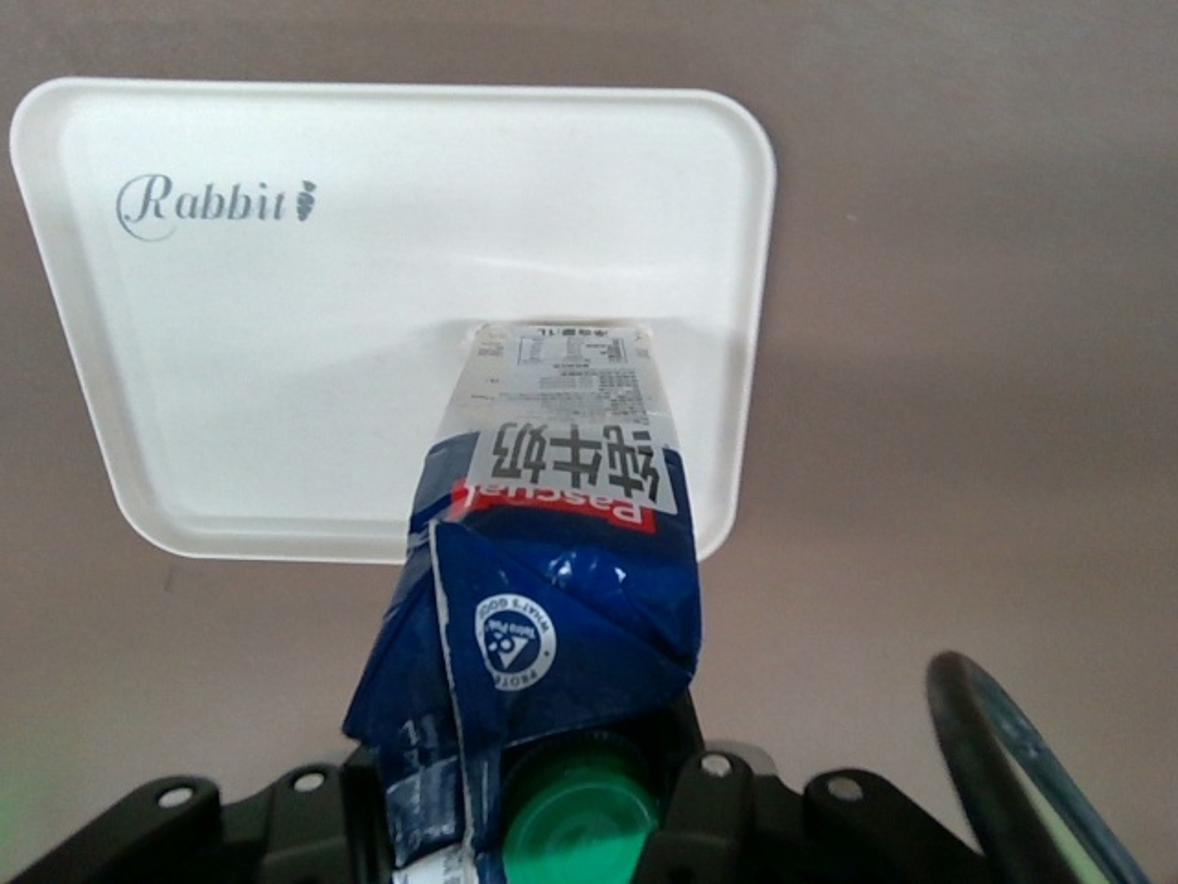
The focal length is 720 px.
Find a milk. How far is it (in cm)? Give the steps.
Pixel: (553, 590)
Endpoints: (405, 562), (698, 653)
Span in pixels = sqrt((698 - 405)**2 + (653 - 562)**2) = 307 px
Real span ~ 6.3 cm
Depth = focal length * real span / span in pixels = 720 * 6.3 / 307 = 14.8 cm
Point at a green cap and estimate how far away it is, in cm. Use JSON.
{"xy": [580, 822], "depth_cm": 12.9}
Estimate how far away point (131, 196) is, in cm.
29.2
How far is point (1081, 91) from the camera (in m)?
0.278
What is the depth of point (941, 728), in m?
0.146
